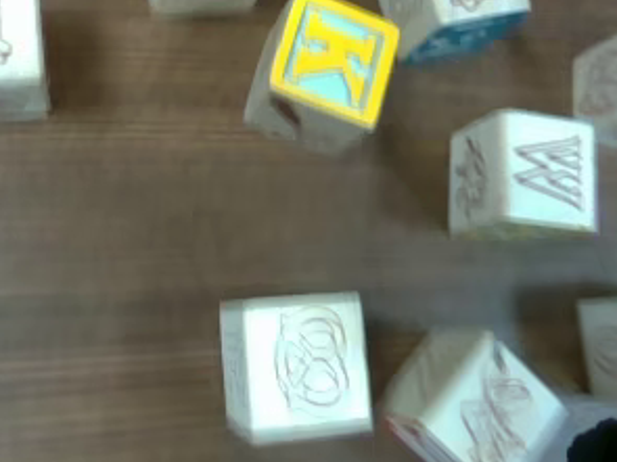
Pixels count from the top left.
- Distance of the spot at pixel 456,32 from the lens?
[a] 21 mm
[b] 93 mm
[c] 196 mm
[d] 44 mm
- c
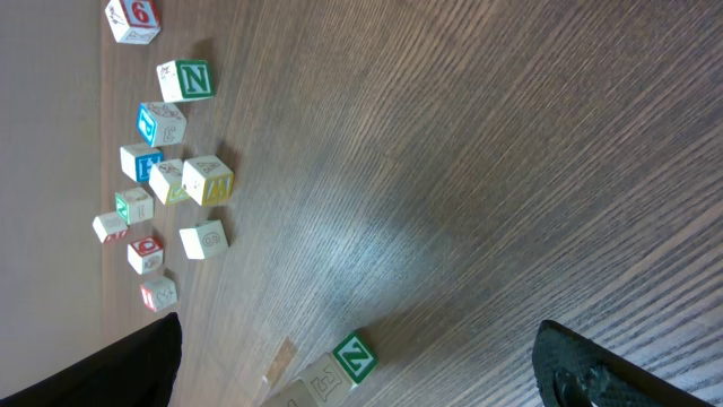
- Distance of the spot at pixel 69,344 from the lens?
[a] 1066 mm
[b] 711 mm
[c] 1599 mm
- b
